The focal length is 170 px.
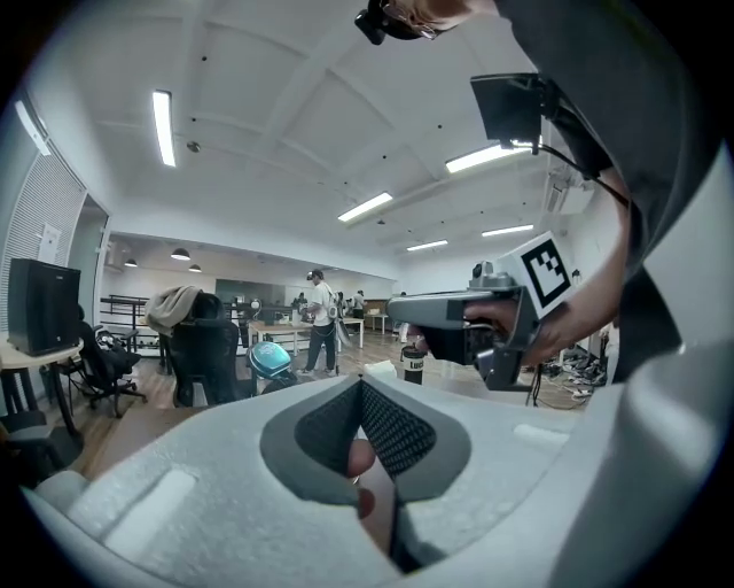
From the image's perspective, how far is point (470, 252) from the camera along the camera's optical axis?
493.5 centimetres

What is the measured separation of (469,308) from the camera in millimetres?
136

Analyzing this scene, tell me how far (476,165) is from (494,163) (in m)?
0.34

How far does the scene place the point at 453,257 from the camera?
5.28 meters

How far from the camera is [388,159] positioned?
2.61 m

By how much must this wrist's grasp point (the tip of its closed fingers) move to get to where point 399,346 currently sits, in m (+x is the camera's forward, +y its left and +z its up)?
(4.509, -0.974, -1.468)

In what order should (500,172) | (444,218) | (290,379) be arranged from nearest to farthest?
(290,379) < (500,172) < (444,218)

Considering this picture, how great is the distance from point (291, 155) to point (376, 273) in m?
4.10

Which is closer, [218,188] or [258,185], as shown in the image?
[218,188]

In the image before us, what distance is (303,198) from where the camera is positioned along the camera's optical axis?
144.78 inches

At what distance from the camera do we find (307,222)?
404.2 cm

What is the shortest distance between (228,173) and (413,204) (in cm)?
410.5

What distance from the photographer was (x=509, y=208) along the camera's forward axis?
10.378 feet

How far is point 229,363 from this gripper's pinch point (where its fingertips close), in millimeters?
1089

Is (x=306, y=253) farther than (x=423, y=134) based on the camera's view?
Yes

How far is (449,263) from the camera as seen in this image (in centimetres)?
536.7

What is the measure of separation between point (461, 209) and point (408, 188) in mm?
1458

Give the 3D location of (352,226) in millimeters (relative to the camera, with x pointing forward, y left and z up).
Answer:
(4793, 334, 1864)

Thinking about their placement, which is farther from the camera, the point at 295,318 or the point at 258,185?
the point at 258,185

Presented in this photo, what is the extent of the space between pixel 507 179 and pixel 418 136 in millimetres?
1981

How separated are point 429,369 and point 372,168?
389.5 cm

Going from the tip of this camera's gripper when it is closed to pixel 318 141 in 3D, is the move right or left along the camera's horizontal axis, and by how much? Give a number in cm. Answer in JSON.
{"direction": "left", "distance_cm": 76.4}

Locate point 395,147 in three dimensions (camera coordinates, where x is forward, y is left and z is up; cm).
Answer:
(235.7, -51.1, 238.6)

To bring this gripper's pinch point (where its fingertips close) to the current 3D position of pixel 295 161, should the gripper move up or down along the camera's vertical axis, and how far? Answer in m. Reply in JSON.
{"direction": "up", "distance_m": 2.447}

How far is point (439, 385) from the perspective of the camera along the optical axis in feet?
2.33

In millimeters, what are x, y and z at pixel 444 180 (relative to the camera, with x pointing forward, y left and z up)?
(2810, -1535, 2121)

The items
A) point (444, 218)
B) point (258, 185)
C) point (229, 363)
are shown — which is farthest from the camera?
point (444, 218)
